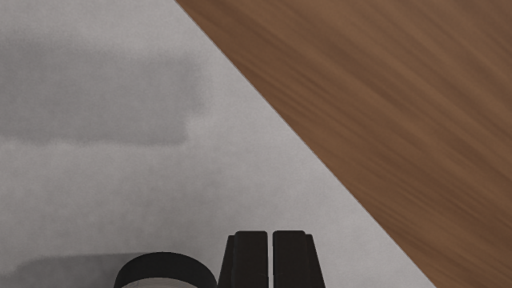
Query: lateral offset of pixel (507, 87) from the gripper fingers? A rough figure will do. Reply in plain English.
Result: About 9 centimeters to the right, I think.
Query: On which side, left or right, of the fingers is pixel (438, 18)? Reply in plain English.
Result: It's right for pixel (438, 18).
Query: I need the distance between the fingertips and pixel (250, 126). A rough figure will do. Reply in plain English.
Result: Pixel (250, 126) is 7 centimeters away.
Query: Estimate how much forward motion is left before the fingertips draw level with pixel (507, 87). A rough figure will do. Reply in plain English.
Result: 8 centimeters in the pointing direction.
